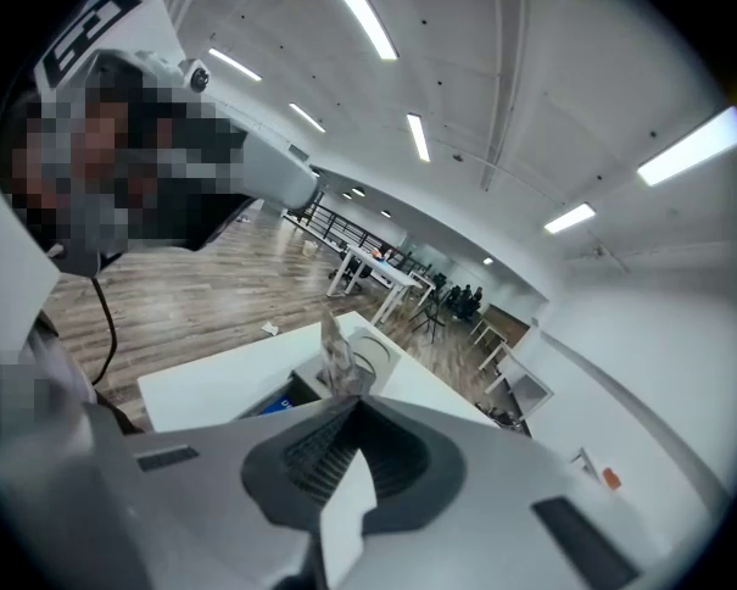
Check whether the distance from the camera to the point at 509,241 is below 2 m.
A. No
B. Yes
A
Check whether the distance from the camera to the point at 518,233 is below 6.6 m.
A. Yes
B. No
A
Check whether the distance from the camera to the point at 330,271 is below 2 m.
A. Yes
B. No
B
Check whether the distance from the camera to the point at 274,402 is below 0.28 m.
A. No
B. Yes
B
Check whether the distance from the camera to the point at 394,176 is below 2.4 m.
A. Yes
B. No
B
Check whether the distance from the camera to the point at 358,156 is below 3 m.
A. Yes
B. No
B
